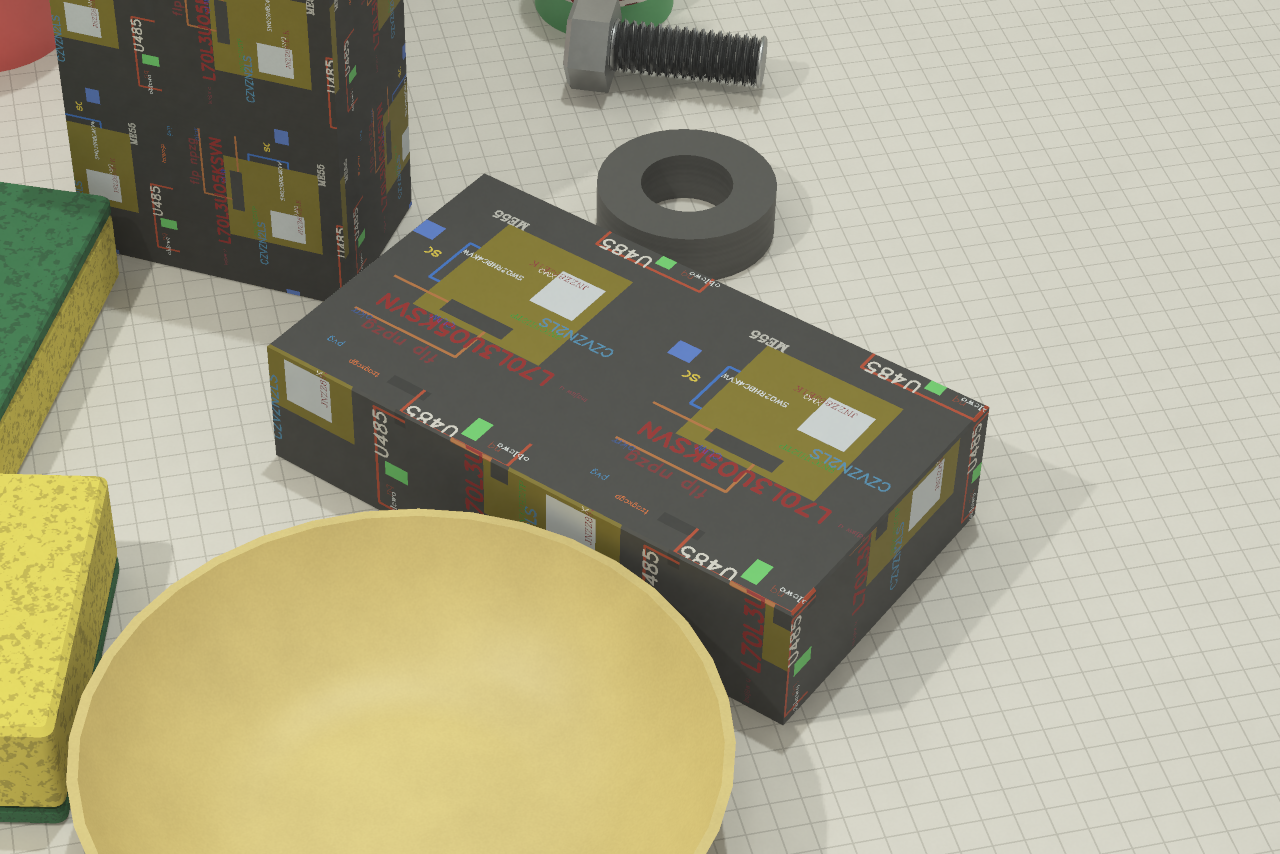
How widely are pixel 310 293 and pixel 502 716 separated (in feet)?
0.668

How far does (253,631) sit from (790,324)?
194mm

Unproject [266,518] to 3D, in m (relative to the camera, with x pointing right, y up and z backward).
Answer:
(-0.116, -0.028, -0.902)

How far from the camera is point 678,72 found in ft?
3.484

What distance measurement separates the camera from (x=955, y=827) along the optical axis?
816 millimetres

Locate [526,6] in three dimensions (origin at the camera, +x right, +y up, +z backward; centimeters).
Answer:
(-4.4, 16.1, -111.2)

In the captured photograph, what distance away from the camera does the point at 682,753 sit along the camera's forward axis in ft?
2.633

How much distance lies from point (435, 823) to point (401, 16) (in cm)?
29.2

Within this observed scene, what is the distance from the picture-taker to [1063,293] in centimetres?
99.1

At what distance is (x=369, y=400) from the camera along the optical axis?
0.875 m

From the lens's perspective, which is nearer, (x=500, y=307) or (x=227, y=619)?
(x=227, y=619)

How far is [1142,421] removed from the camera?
3.097 ft

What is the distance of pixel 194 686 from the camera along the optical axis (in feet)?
2.703

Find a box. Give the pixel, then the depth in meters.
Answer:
[635, 428], 0.866 meters

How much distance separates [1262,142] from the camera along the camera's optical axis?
1058 mm

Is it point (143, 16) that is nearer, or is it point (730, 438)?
point (730, 438)

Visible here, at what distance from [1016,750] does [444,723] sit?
0.542 feet
